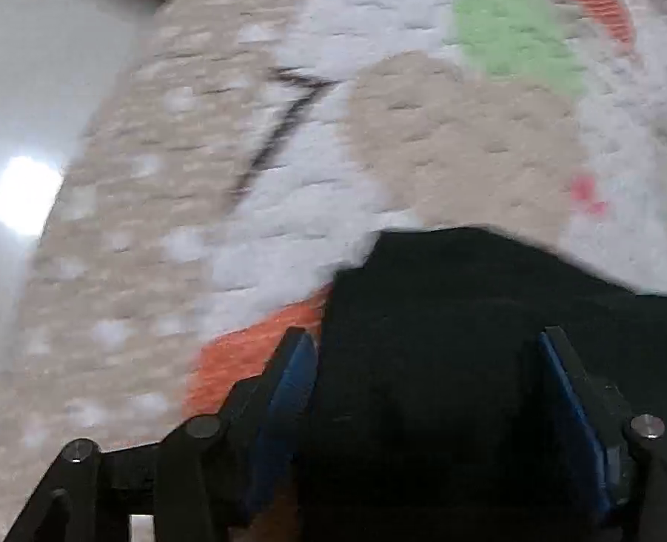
distance camera pixel [479, 213]
(Unit: centimetres) Tell me briefly. -> Roughly 17.6 cm from the viewpoint.
Please report the distance between the lens and pixel [150, 101]. (Unit: centimetres) Tell me briefly. -> Its depth is about 17.2 cm.
Depth reading at pixel [406, 235] (centimetres)? Tell me briefly. -> The depth is 16.4 cm.
Determine whether pixel [255, 260] is positioned at a distance of less than 28 cm from the camera. -> Yes.
Where along the depth axis is pixel [661, 244], counting from the camera (centimetres)? Tell me briefly. -> Approximately 23.8 cm.
Guess how far pixel [349, 360] is from the lens. (Unit: centimetres) Tell me briefly. -> The camera is 13.9 cm from pixel [349, 360].
How far away does pixel [342, 341] sit from the point where this was shot (centimetres)? Tell me briefly. -> It's roughly 14.2 cm from the lens.
